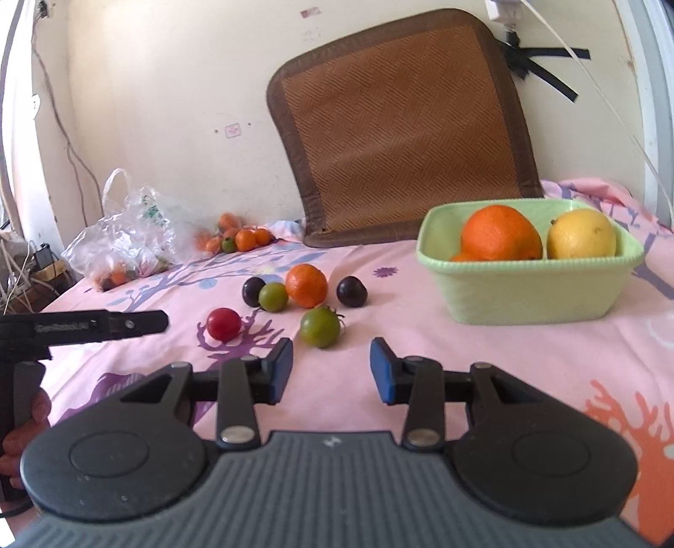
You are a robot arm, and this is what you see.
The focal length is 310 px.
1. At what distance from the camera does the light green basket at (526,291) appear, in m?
About 0.166 m from the camera.
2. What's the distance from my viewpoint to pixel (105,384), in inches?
I'd estimate 8.4 in.
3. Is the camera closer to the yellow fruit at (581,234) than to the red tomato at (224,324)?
Yes.
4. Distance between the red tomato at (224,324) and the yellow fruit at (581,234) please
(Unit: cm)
That's roughly 28.4 cm.
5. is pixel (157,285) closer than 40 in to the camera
Yes.
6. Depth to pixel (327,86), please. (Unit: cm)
About 43.4 cm.
